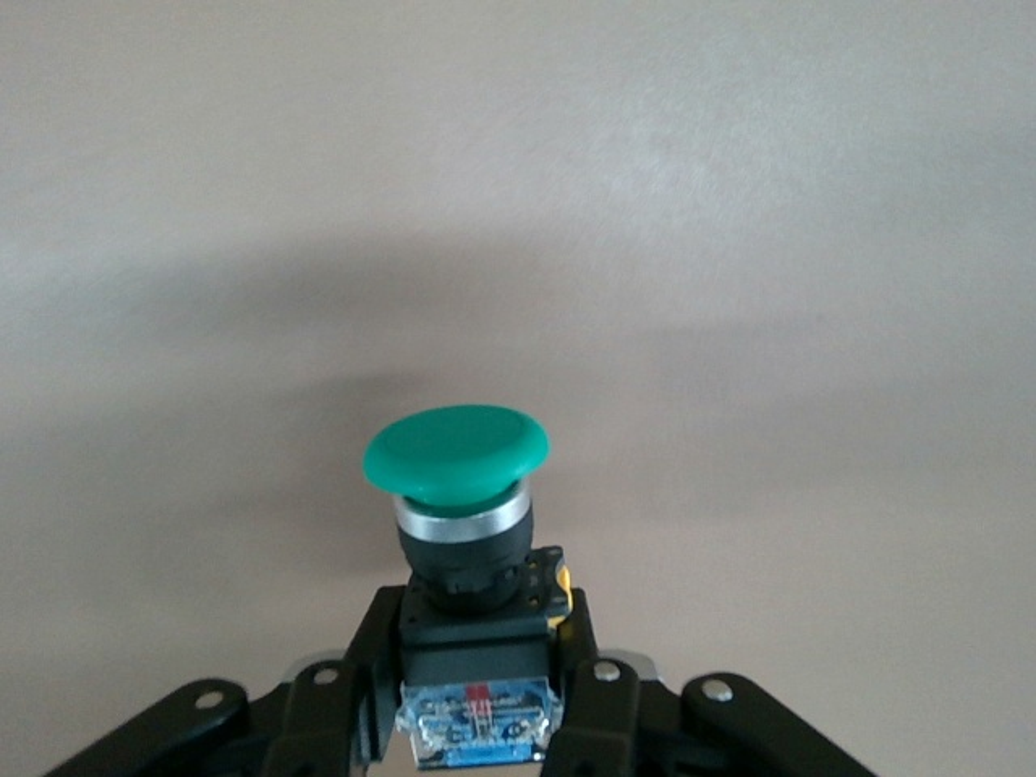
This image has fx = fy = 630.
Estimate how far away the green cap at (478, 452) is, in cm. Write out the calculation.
Actual span: about 3.8 cm
Endpoints: (365, 470), (547, 442)
Span in pixels = sqrt((547 - 365)^2 + (470 - 442)^2) = 184 px
Depth = focal length * actual span / span in pixels = 630 * 3.8 / 184 = 13.0 cm
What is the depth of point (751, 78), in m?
0.215
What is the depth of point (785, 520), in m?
0.260
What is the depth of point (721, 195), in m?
0.226
